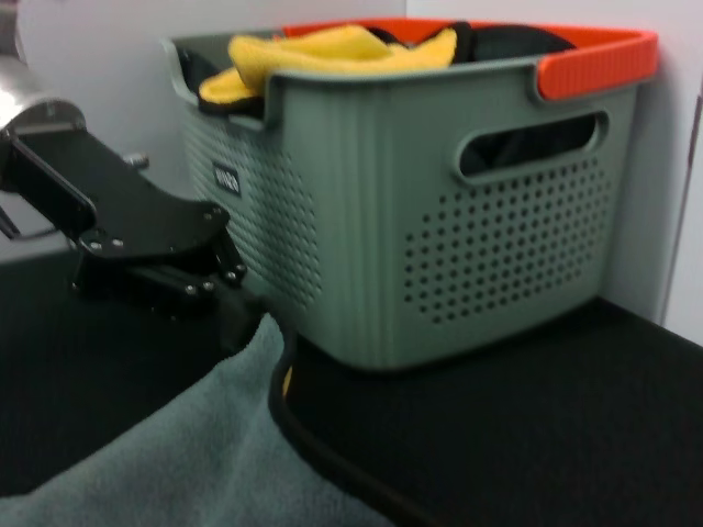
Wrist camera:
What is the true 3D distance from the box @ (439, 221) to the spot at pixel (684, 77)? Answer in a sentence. It's about 0.177m.
